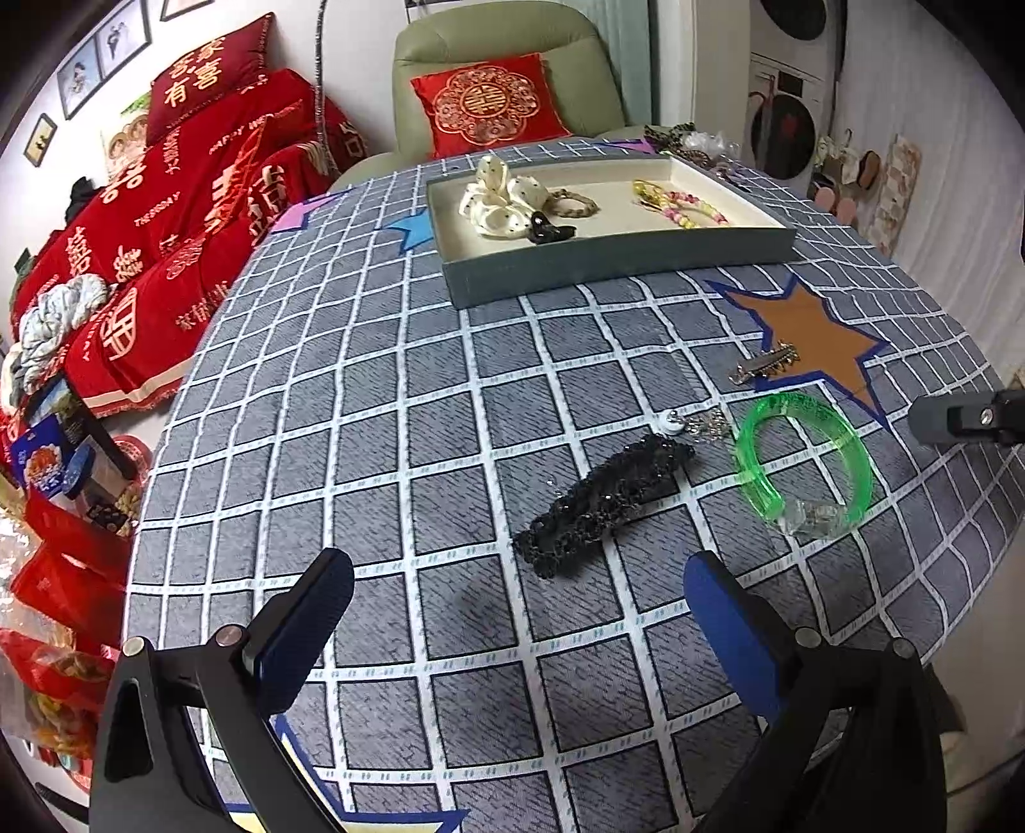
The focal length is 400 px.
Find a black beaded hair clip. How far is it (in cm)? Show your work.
Position in the image: (635, 475)
Edges: (586, 477), (622, 523)
Span in pixels = √((622 - 586)² + (523 - 477)²) = 58 px
True span ≈ 2.3 cm
Depth = focal length · true span / span in pixels = 400 · 2.3 / 58 = 15.9 cm
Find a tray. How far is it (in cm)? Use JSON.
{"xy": [624, 238], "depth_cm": 22.3}
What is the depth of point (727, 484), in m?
0.154
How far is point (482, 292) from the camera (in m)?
0.235
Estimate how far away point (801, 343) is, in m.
0.201
